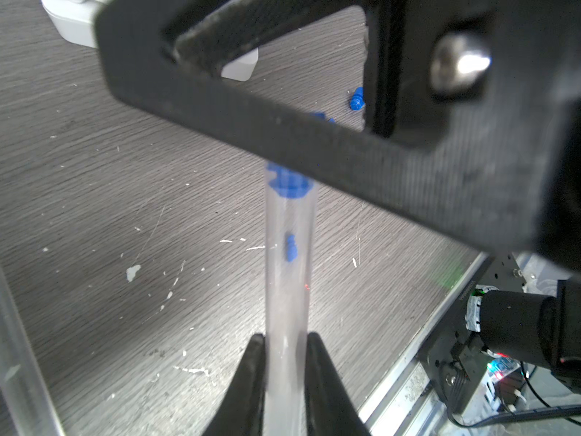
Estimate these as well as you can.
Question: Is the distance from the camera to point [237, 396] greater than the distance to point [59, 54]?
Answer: No

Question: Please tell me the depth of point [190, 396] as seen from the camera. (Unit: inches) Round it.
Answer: 7

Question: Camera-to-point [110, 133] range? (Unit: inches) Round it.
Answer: 7

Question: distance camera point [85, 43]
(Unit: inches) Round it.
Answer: 6

